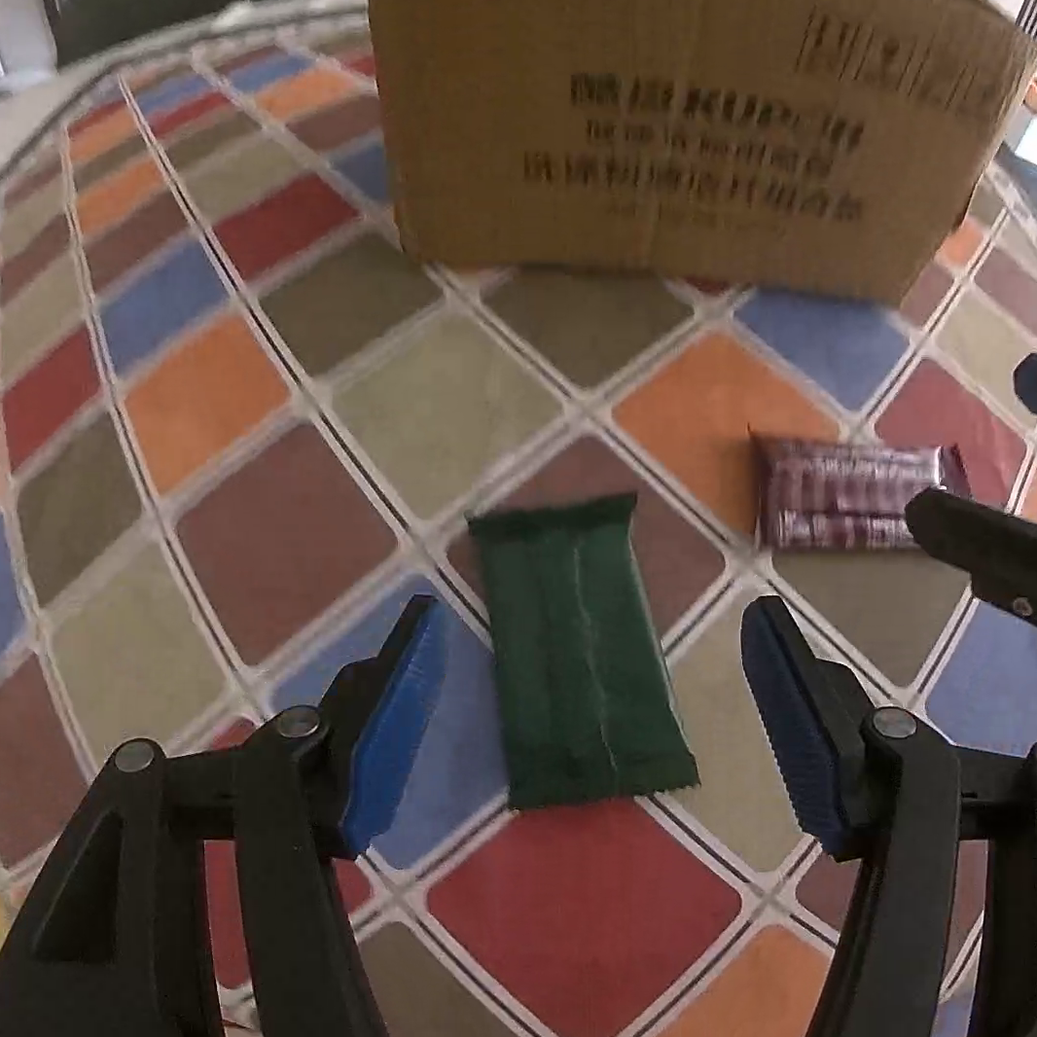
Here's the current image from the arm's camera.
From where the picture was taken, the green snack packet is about 16.0 centimeters away.
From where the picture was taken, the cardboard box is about 16.4 centimeters away.
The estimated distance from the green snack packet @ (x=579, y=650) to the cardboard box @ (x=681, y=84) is 17.6 centimeters.
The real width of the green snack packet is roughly 4.7 centimeters.
